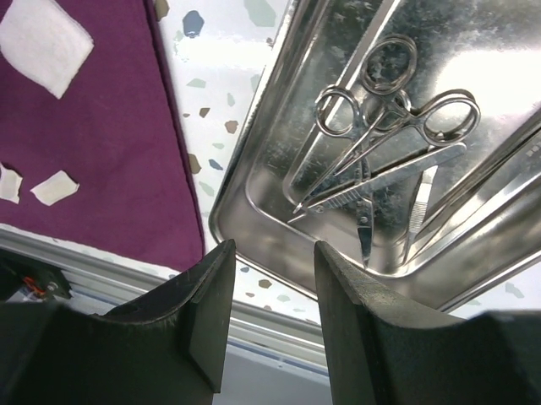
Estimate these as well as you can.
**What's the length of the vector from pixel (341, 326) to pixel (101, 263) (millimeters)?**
404 millimeters

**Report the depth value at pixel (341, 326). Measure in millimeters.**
88 millimeters

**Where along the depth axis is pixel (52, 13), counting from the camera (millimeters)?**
201 millimeters

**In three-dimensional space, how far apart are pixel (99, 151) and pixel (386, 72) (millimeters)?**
230 millimeters

